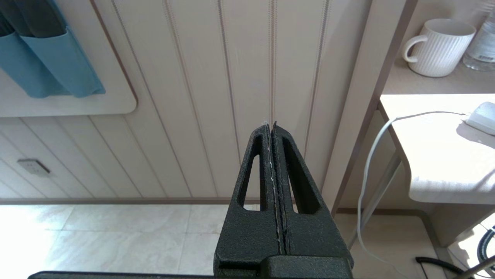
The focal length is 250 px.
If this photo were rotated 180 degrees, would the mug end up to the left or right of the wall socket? left
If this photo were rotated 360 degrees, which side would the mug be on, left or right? right
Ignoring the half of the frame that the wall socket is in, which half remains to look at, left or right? right
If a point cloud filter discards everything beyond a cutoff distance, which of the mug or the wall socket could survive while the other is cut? the mug
